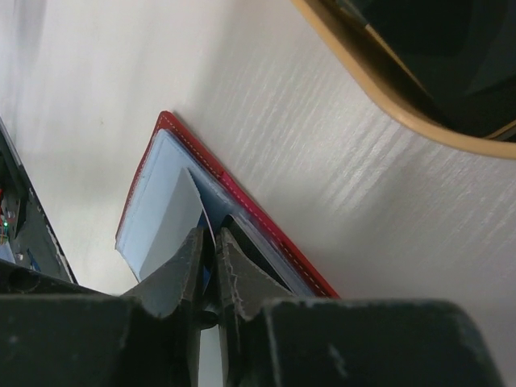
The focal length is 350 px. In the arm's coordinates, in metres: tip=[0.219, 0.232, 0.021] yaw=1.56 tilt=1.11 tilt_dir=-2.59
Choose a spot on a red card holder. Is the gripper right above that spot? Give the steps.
Red card holder: pixel (168, 124)
Spot straight below the gripper: (236, 230)
Error right in the image: about -0.048 m
Error up in the image: about 0.054 m
Image right, in the arm's axes = (cos(yaw), sin(yaw)) = (cos(1.56), sin(1.56)) = (0.011, 1.000)
Image up, in the arm's axes = (-sin(yaw), cos(yaw)) = (-1.000, 0.011)
Move = error right * image right + error up * image up = -0.048 * (0.011, 1.000) + 0.054 * (-1.000, 0.011) = (-0.055, -0.047) m
New position = tip + move = (0.219, 0.232) + (-0.055, -0.047) = (0.164, 0.185) m
Distance to move = sqrt((-0.055)^2 + (-0.047)^2) = 0.072 m
Lined up (within 0.02 m)? 0.072 >= 0.02, so no
